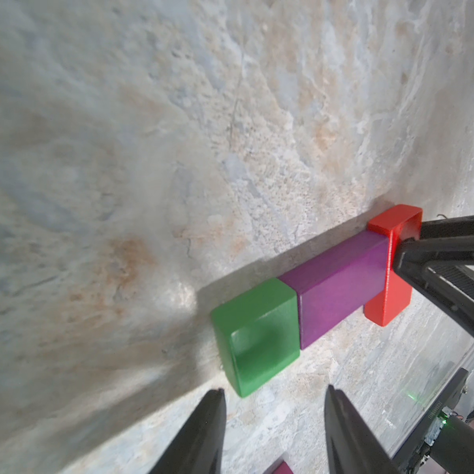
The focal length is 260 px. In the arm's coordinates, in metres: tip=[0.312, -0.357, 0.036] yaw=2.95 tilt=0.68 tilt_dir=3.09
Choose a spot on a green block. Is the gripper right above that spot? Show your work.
Green block: at (256, 320)
Where the gripper would land: (269, 389)
Error right in the image ≈ -0.004 m
Error up in the image ≈ 0.030 m
Image right, in the arm's axes = (cos(yaw), sin(yaw)) = (cos(2.95), sin(2.95)) = (-0.982, 0.190)
Image up, in the arm's axes = (-sin(yaw), cos(yaw)) = (-0.190, -0.982)
Move = error right × image right + error up × image up = -0.004 × (-0.982, 0.190) + 0.030 × (-0.190, -0.982) = (-0.002, -0.030) m
Goal = tip + move = (0.312, -0.357) + (-0.002, -0.030) = (0.310, -0.387) m
Length of the move = √((-0.002)² + (-0.030)²) = 0.030 m
Lined up (within 0.02 m)? 0.030 ≥ 0.02, so no
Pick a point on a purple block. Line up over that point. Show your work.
Purple block: at (338, 280)
Where the gripper would land: (269, 389)
Error right in the image ≈ 0.035 m
Error up in the image ≈ 0.031 m
Image right, in the arm's axes = (cos(yaw), sin(yaw)) = (cos(2.95), sin(2.95)) = (-0.982, 0.190)
Image up, in the arm's axes = (-sin(yaw), cos(yaw)) = (-0.190, -0.982)
Move = error right × image right + error up × image up = 0.035 × (-0.982, 0.190) + 0.031 × (-0.190, -0.982) = (-0.040, -0.024) m
Goal = tip + move = (0.312, -0.357) + (-0.040, -0.024) = (0.272, -0.381) m
Length of the move = √((-0.040)² + (-0.024)²) = 0.047 m
Lined up to begin with (within 0.02 m)? 0.047 ≥ 0.02, so no
